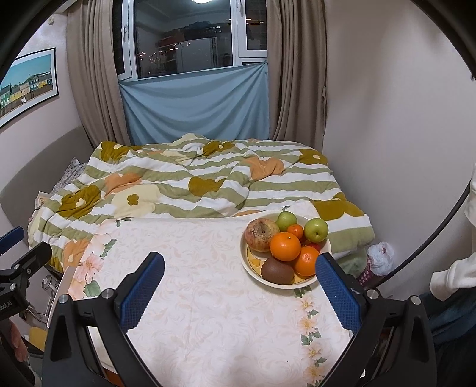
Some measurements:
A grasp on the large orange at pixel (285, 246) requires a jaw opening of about 5.8 centimetres.
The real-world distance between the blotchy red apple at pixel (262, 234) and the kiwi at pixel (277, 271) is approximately 8.2 centimetres.
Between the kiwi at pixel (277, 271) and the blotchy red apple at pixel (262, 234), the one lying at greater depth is the blotchy red apple.
